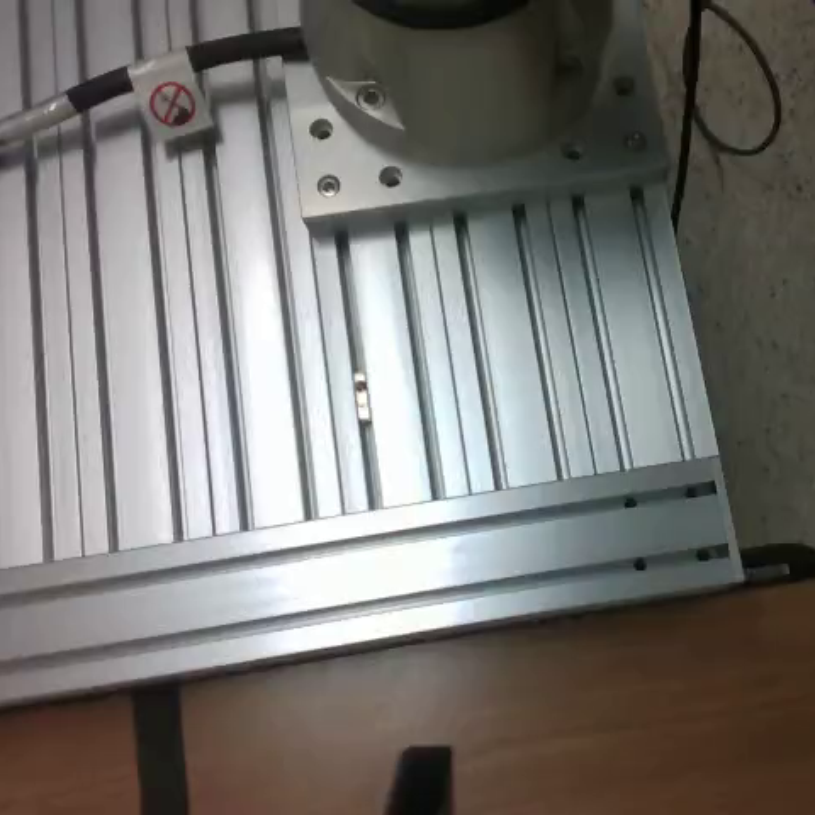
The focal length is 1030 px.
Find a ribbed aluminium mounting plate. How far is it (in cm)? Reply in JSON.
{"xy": [185, 338], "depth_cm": 50.9}
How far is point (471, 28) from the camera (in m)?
0.422
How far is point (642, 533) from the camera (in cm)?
48.5
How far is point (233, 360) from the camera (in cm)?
50.7
